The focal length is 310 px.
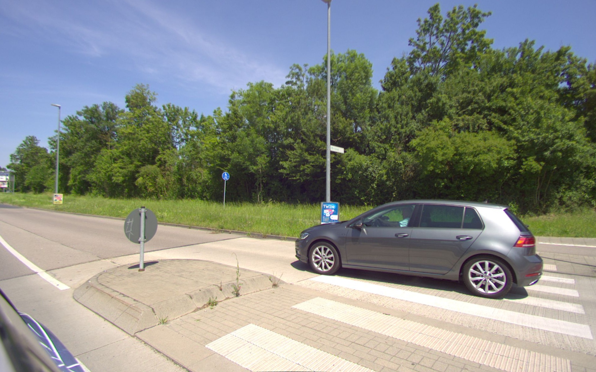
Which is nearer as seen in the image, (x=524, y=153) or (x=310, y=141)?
(x=524, y=153)

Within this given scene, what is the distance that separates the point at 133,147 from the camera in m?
40.3

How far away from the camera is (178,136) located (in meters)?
41.0

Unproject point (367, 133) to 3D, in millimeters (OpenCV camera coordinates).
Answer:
(4943, -3295, 20496)

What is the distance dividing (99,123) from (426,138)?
57297mm

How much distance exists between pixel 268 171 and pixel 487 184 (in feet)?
52.2

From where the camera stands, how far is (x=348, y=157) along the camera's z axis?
807 inches

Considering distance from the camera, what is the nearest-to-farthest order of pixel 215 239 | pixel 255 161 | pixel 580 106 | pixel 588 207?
pixel 215 239 → pixel 588 207 → pixel 580 106 → pixel 255 161

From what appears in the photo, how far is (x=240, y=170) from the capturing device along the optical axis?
26627 mm

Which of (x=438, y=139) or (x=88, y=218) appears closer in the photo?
(x=438, y=139)

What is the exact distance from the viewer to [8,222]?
16269 millimetres

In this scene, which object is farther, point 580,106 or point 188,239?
point 580,106

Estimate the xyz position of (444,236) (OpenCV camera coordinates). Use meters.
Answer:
(2.34, 0.77, 4.80)

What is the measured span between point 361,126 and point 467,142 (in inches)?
250

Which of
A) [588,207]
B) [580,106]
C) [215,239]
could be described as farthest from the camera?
[580,106]

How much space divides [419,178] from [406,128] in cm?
397

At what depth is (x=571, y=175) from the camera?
16.0m

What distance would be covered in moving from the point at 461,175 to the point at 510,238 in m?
14.1

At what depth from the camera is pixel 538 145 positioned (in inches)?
586

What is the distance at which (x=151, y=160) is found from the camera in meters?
41.2

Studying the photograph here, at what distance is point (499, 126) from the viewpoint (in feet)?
60.7

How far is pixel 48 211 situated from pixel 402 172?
26.3 meters

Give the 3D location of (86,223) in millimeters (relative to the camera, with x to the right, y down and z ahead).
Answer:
(-11346, 2029, 16953)
